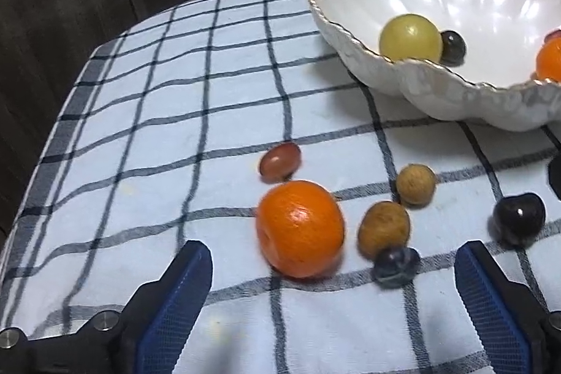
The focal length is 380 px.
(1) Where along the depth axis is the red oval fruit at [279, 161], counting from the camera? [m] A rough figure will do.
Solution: 0.22 m
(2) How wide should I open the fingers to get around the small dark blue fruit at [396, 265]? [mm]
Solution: 21 mm
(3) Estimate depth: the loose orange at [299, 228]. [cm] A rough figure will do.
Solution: 15 cm
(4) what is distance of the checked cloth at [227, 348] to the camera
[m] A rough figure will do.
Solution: 0.15 m
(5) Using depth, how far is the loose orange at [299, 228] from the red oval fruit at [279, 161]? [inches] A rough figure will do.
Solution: 3 in
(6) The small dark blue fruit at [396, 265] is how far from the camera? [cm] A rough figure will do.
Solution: 16 cm
